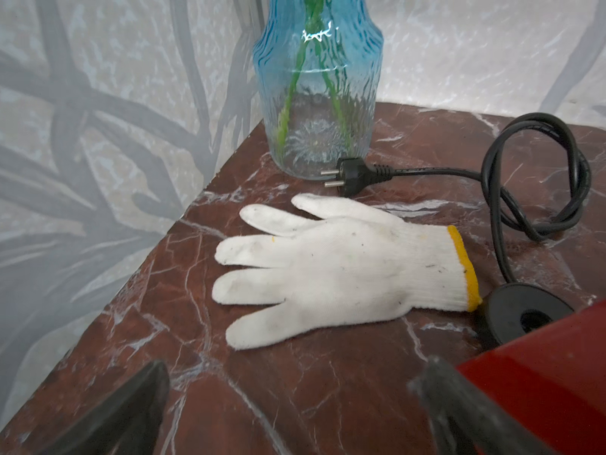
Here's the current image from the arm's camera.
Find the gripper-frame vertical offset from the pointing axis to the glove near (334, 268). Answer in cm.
Down 3.7 cm
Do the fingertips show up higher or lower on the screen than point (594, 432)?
Higher
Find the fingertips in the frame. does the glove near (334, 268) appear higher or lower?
Higher
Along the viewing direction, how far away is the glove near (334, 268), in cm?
About 21.1 cm
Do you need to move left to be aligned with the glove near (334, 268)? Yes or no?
No
